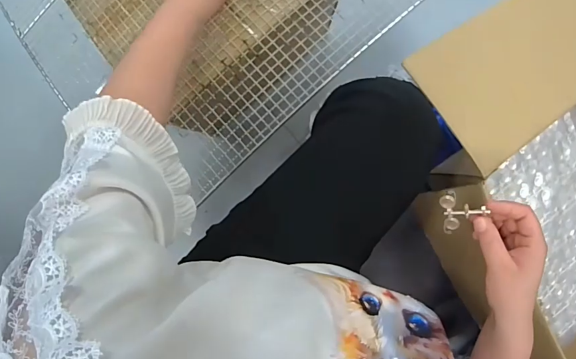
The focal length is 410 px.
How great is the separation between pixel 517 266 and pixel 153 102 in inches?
14.76

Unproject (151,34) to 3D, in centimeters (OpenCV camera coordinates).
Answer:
(-14.4, -14.5, 39.1)

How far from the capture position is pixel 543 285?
0.584 m

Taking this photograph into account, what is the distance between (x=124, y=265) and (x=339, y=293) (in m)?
0.181

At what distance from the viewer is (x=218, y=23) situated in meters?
0.507

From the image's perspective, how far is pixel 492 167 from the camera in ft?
1.352

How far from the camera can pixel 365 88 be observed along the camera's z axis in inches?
17.22

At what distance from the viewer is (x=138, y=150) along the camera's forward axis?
35.5 cm

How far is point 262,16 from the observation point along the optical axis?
50.6cm

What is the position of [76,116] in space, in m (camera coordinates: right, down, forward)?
(-0.199, -0.056, 0.347)

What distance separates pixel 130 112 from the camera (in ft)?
1.160

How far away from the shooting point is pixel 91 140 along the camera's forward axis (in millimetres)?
330

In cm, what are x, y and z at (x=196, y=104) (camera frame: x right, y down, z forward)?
(-11.9, -9.4, 51.5)

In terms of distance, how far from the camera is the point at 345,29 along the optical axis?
0.506 metres
